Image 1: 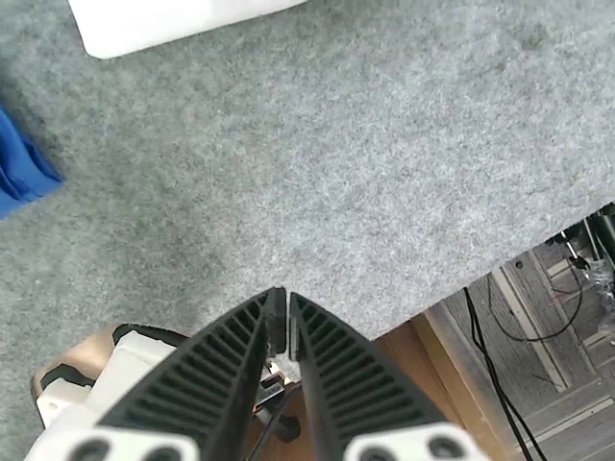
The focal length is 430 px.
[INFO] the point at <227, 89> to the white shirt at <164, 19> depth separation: 1.1 in
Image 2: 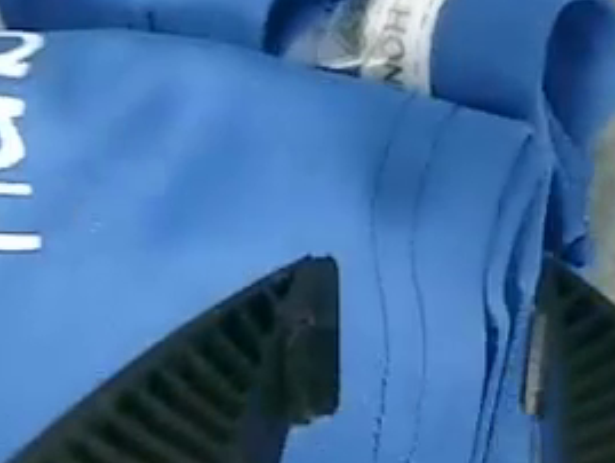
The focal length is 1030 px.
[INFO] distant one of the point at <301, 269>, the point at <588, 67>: The point at <588, 67>
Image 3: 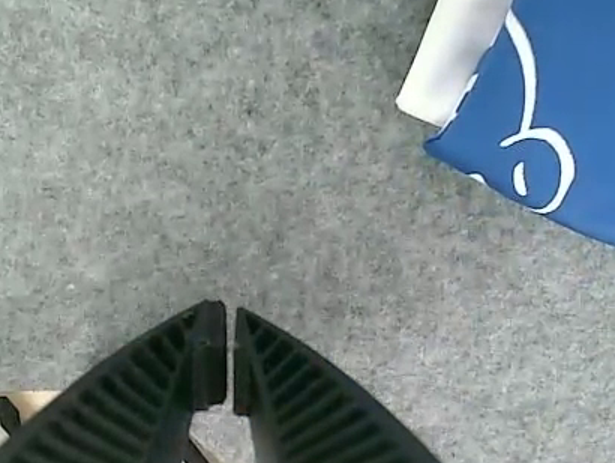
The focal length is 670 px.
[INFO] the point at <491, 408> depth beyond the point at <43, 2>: 2.7 in
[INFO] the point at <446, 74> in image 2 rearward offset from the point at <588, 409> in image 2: 1.6 in
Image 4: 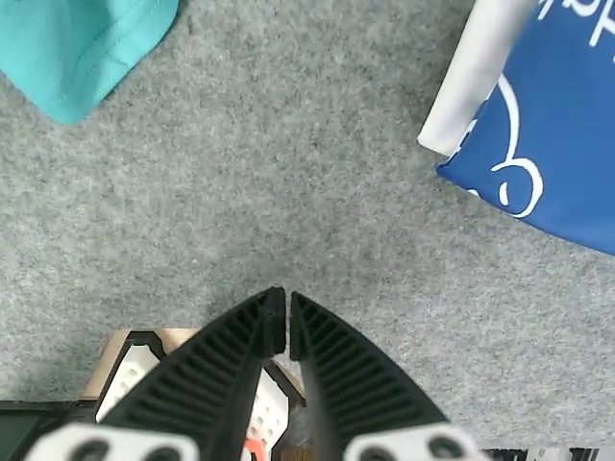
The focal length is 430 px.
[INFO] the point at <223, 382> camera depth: 3.7 in
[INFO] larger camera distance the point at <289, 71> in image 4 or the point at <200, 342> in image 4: The point at <289, 71> in image 4
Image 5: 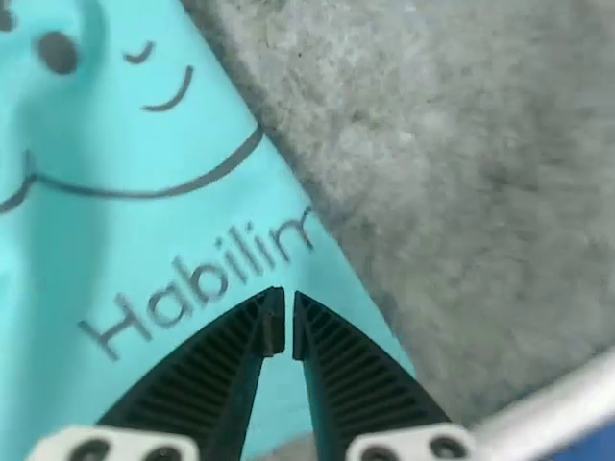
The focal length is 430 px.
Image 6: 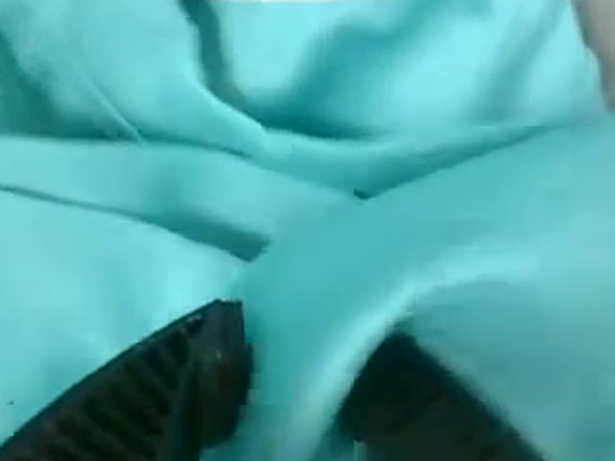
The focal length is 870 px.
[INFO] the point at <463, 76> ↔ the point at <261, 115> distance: 1.4 in
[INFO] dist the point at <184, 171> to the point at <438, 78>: 1.8 in
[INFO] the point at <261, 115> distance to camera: 5.8 in
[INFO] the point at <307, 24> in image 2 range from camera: 5.9 in
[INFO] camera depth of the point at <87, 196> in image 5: 5.3 in
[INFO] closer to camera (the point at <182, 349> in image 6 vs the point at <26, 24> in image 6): The point at <182, 349> in image 6
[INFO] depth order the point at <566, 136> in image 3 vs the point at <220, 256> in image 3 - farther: The point at <220, 256> in image 3
